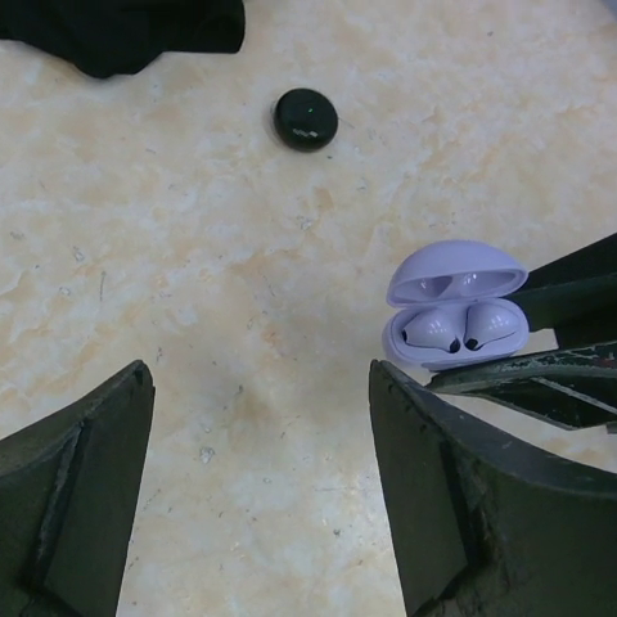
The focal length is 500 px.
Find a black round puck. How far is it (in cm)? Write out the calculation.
Position in the image: (305, 112)
Opposite edges: (274, 120), (337, 120)
Span in pixels = 337 − 274 = 63 px
True span ≈ 4.7 cm
Depth = focal length × true span ÷ span in pixels = 500 × 4.7 ÷ 63 = 37.3 cm
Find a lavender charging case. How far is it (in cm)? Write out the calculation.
Position in the image: (450, 275)
Opposite edges: (453, 240), (456, 366)
Span in pixels = √((456 − 453)² + (366 − 240)²) = 126 px
True span ≈ 4.2 cm
Depth = focal length × true span ÷ span in pixels = 500 × 4.2 ÷ 126 = 16.7 cm
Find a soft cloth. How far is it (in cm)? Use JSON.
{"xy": [107, 37], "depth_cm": 32.5}
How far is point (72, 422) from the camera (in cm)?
9.7
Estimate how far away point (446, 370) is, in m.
0.180
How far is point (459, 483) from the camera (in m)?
0.080
